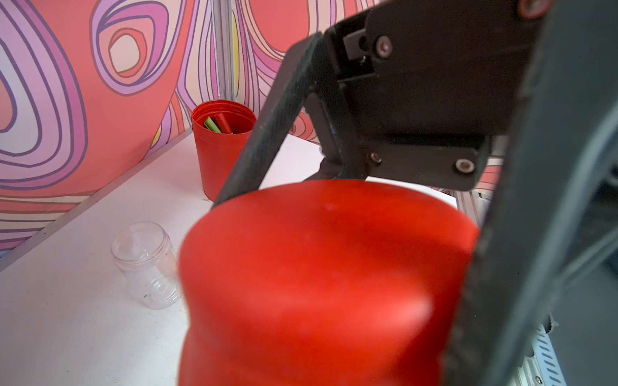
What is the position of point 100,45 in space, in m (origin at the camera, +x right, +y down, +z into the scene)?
(-0.339, -0.225, 0.405)

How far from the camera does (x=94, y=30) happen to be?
391 mm

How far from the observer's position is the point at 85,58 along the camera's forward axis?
1.285 ft

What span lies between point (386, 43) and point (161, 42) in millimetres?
581

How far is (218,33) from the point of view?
0.64m

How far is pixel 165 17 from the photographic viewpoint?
0.49 meters

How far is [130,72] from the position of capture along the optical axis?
46.1 cm

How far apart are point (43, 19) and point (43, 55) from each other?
4.1 cm

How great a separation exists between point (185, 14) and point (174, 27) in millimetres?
45

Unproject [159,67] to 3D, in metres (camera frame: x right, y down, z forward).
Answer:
(-0.313, -0.247, 0.516)

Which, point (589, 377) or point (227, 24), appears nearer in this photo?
point (589, 377)

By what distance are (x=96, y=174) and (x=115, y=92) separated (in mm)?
147

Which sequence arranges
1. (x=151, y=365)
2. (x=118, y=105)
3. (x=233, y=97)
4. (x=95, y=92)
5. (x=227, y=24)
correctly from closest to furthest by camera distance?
(x=151, y=365) < (x=95, y=92) < (x=118, y=105) < (x=227, y=24) < (x=233, y=97)

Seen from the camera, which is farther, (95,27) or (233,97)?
(233,97)

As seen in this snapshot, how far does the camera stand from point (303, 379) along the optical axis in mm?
49

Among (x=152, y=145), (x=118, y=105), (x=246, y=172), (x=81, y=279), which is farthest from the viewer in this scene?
(x=152, y=145)

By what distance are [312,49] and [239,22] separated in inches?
25.87

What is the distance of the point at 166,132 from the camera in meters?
0.58

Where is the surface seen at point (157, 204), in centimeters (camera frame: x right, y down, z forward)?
(-27.8, 2.1, 45.1)

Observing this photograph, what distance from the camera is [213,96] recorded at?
2.326 feet

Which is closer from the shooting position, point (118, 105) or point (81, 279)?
point (81, 279)

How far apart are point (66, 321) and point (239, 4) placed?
2.182 feet

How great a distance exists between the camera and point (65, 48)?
14.38 inches
